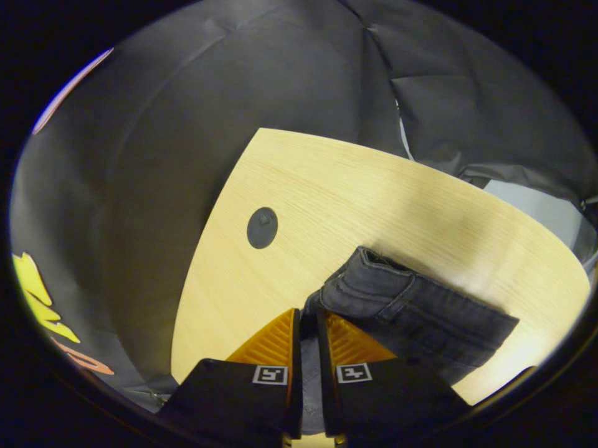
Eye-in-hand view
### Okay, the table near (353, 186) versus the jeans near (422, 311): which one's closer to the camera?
the jeans

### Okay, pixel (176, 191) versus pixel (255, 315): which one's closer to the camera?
pixel (255, 315)

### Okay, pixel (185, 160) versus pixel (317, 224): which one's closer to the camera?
pixel (317, 224)

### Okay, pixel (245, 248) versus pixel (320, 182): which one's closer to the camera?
pixel (320, 182)

